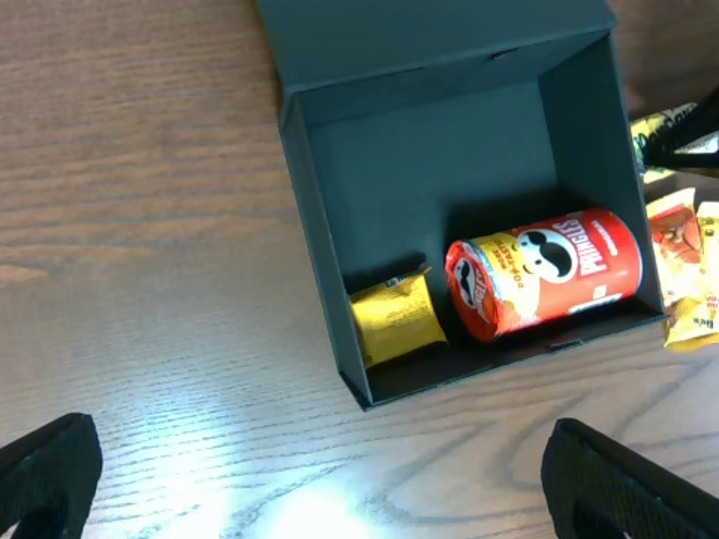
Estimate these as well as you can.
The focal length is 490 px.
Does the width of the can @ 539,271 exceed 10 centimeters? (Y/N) N
